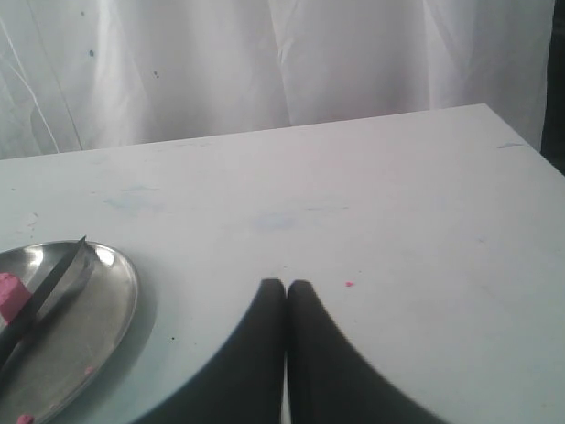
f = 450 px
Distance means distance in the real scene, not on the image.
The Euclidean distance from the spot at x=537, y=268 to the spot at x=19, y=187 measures 0.640 meters.
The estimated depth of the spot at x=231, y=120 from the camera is 0.755 meters.
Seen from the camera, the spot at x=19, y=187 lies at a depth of 0.641 meters.
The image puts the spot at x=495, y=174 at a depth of 0.486 meters.
